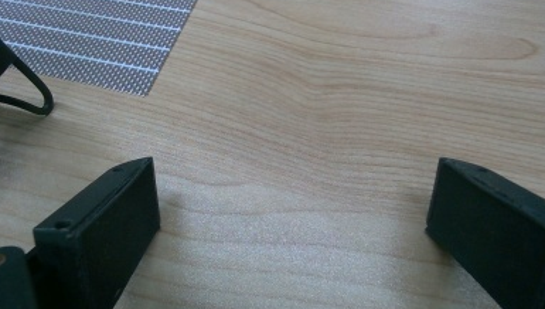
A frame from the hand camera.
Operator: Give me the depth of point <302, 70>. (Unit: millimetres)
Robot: That's 129 mm.
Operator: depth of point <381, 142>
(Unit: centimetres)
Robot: I'd say 11 cm.
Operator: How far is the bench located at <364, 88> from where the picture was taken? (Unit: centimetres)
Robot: 13 cm from the camera.
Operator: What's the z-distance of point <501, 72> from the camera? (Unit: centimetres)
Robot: About 13 cm.
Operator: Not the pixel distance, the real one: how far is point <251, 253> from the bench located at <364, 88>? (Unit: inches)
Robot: About 3 in, straight-line.
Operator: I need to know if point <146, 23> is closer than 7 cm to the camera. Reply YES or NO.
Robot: NO
